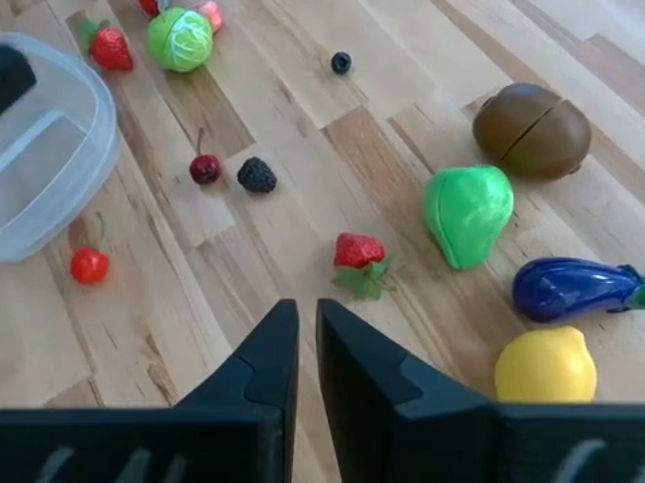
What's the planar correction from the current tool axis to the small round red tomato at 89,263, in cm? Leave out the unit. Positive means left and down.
+13.5, +6.4
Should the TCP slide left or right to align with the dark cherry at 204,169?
left
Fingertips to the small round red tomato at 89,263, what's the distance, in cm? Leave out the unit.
23.6
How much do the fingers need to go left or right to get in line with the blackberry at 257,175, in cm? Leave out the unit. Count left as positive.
+1.8
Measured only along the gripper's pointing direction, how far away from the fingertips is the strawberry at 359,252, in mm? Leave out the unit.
146
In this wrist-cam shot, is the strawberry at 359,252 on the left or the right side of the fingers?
right
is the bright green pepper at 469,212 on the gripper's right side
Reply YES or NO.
YES
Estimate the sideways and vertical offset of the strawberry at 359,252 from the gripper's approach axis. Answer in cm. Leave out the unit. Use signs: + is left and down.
-4.4, +4.1
